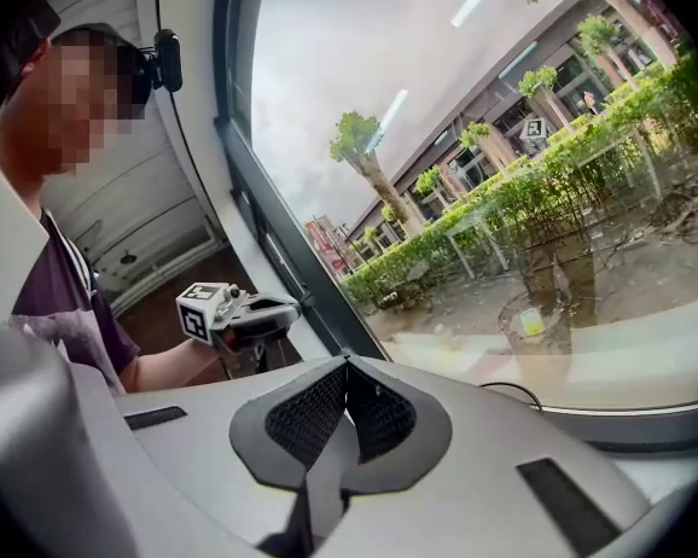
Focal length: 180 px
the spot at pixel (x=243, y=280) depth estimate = 7.6 feet.
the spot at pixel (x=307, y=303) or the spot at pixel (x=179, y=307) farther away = The spot at pixel (x=307, y=303).
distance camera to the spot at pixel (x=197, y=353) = 0.9 feet.
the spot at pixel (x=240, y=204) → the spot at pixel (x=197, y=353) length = 6.1 feet.
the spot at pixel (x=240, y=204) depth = 5.4 feet.
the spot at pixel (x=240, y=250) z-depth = 5.1 feet.
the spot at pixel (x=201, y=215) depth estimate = 6.0 feet.
